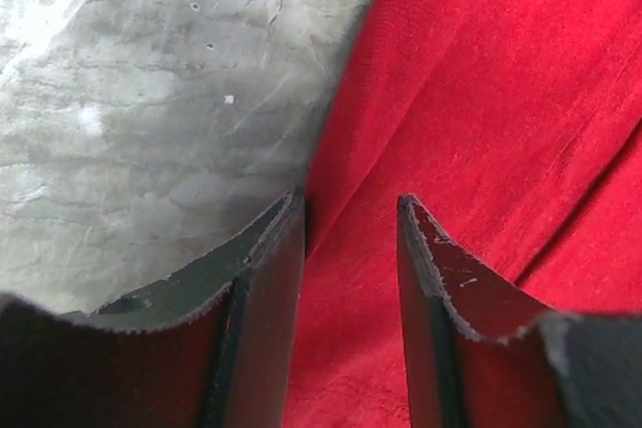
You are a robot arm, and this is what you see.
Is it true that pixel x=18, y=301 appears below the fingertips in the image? Yes.
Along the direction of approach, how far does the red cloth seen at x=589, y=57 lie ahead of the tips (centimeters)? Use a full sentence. In the pointing direction, the distance still to close between the jaws and the red cloth is 7.2 centimeters.
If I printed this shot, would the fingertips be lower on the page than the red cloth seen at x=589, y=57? Yes.
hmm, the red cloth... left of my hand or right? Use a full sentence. The side of the gripper that the red cloth is on is the right.
